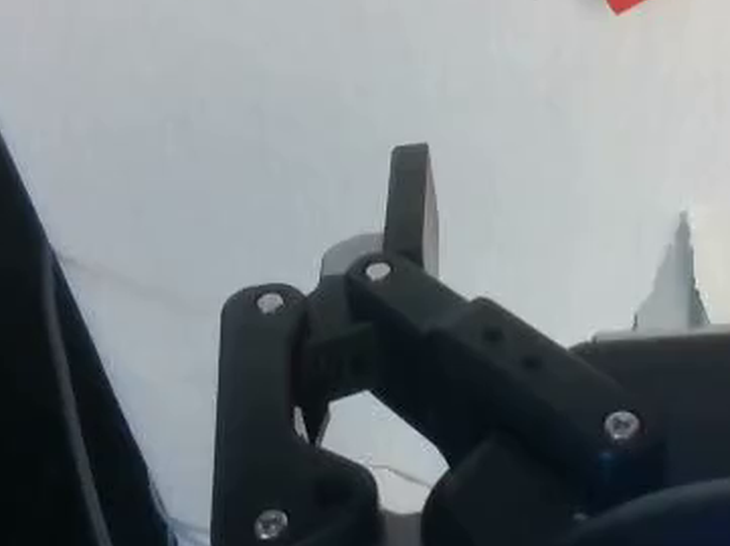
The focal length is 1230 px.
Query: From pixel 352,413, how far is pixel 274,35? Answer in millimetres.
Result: About 293 mm
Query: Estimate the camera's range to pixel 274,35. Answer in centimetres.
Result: About 63.4 cm
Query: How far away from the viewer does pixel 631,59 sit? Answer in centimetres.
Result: About 61.6 cm
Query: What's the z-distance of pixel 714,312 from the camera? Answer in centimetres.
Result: About 70.9 cm
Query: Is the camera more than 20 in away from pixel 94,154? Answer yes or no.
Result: Yes
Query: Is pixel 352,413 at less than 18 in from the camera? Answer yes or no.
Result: No
